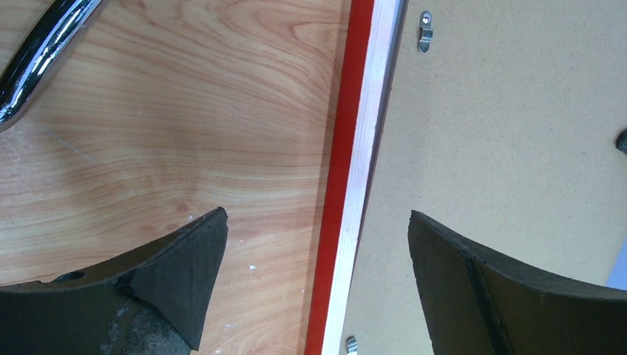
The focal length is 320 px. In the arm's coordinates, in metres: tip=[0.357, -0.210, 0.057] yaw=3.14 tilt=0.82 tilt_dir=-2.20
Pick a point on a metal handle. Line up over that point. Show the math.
Metal handle: at (38, 58)
Spot straight below the gripper: (272, 191)
Error right in the image ~ -0.095 m
Error up in the image ~ 0.067 m
Image right, in the arm's axes = (cos(yaw), sin(yaw)) = (cos(3.14), sin(3.14)) = (-1.000, 0.002)
Image up, in the arm's axes = (-sin(yaw), cos(yaw)) = (-0.002, -1.000)
Move = error right * image right + error up * image up = -0.095 * (-1.000, 0.002) + 0.067 * (-0.002, -1.000) = (0.095, -0.067) m
New position = tip + move = (0.357, -0.210) + (0.095, -0.067) = (0.452, -0.277) m
Distance to move = sqrt(0.095**2 + (-0.067)**2) = 0.116 m
Lined up already (within 0.02 m)? 0.116 >= 0.02, so no
